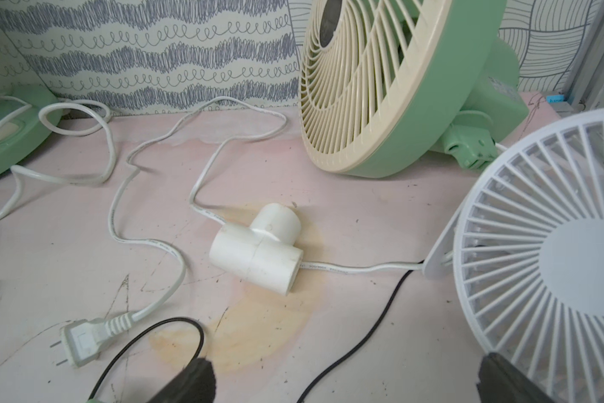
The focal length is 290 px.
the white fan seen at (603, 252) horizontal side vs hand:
right
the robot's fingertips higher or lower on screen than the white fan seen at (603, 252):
lower
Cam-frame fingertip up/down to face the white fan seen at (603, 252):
up
